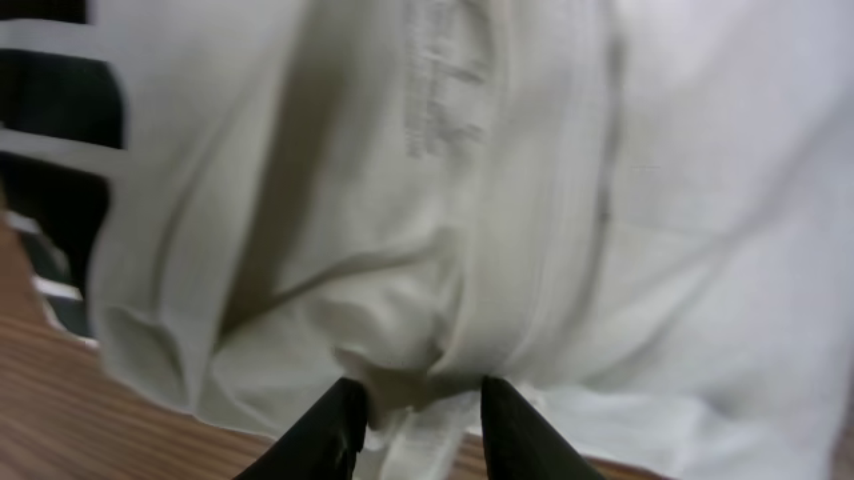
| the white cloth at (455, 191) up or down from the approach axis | up |
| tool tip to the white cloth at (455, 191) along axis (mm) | 6 |
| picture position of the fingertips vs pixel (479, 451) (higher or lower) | higher |
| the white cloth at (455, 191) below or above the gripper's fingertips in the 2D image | above |
